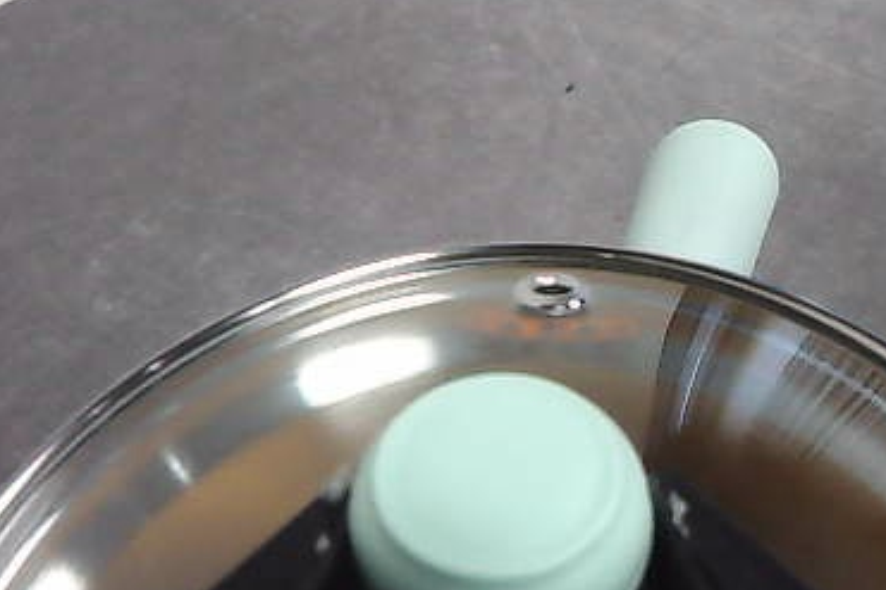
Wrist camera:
Left or right of the gripper: the handle located at (710, 182)? right
What's the remaining forward stroke to the handle located at (710, 182)? Answer in inches. approximately 4.7 inches
